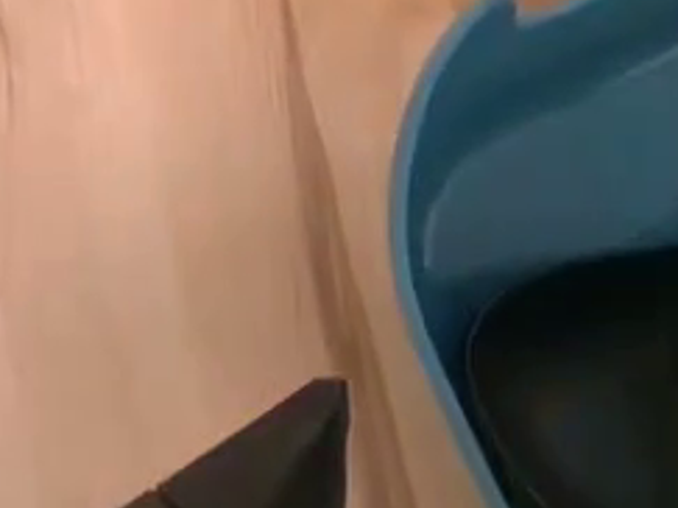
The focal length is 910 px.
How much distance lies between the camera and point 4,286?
0.813ft

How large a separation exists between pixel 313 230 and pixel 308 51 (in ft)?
0.165

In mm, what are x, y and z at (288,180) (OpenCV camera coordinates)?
(-13, -20, 255)

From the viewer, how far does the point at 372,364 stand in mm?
254

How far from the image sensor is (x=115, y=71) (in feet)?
0.829

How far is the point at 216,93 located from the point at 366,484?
0.116m

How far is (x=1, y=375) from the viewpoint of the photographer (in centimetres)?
24.7

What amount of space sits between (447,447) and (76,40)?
15.1 cm

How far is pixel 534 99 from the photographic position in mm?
245

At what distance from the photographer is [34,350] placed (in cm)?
24.8

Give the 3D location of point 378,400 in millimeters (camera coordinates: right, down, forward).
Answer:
(12, 41, 254)

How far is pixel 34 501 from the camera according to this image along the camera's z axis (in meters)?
0.246

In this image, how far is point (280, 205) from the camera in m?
0.254

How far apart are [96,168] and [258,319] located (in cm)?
5.9

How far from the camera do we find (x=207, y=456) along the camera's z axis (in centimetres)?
8.0

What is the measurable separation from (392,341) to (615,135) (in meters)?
0.088

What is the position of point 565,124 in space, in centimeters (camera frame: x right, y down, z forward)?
(6.6, -3.7, 25.6)

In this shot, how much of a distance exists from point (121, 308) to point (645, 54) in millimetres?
164
